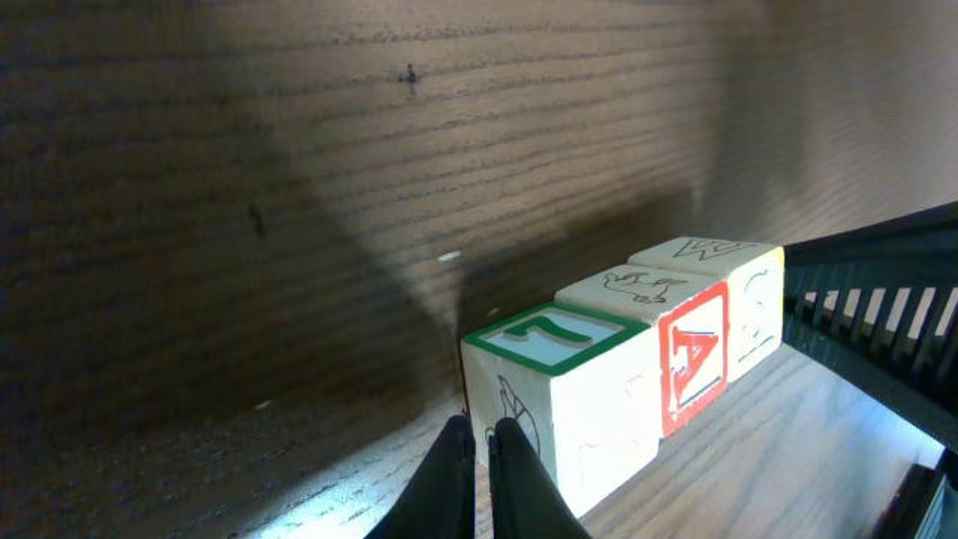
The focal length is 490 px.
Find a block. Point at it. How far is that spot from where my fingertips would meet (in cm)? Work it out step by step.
Where the fingertips would meet: at (477, 442), depth ≈ 9.5 cm
Block: at (743, 262), depth ≈ 11.9 cm
Ahead = object depth - fingertip depth = 11.9 - 9.5 = 2.4 cm
Right of the fingertips ≈ 6.5 cm
Down from the fingertips ≈ -3.6 cm
Distance = √(ahead² + right² + down²) = √(2.4² + 6.5² + (-3.6)²) = 7.8 cm
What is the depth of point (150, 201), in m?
0.07
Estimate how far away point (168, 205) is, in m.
0.07
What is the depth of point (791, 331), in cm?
14.4
